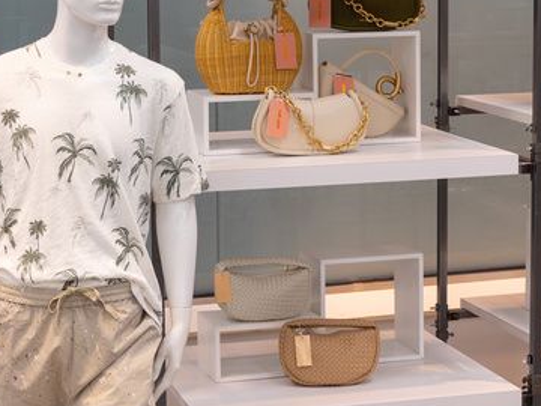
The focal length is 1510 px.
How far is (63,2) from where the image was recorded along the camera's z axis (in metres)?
2.91

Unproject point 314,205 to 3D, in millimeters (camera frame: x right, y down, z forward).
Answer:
(149, 7, 5091)

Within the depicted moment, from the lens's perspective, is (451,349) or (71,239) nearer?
(71,239)

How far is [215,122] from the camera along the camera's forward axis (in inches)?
191

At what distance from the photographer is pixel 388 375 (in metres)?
3.69

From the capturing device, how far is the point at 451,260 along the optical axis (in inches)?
208

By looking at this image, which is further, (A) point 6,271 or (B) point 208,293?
(B) point 208,293

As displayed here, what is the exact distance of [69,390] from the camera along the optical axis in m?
3.06

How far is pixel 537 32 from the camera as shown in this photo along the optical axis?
139 inches

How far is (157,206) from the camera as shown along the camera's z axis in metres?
3.11

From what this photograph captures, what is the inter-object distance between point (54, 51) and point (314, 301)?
1.11 meters

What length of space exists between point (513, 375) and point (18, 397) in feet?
8.75

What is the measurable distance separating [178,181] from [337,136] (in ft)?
1.87

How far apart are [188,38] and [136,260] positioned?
1908mm

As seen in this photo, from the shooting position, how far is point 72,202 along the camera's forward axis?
2.94m

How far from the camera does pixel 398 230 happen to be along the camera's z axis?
520 cm

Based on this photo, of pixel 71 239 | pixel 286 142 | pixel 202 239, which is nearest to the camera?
pixel 71 239

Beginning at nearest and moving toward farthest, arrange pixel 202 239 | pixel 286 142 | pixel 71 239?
pixel 71 239 → pixel 286 142 → pixel 202 239

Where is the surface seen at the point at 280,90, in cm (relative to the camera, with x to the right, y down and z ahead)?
(2, -26, 357)

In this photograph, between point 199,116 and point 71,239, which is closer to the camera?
point 71,239

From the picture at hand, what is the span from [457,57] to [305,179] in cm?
188

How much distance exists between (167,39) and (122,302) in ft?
6.43

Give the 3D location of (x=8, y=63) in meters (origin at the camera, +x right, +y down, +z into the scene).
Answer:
(-0.52, -0.28, 2.98)
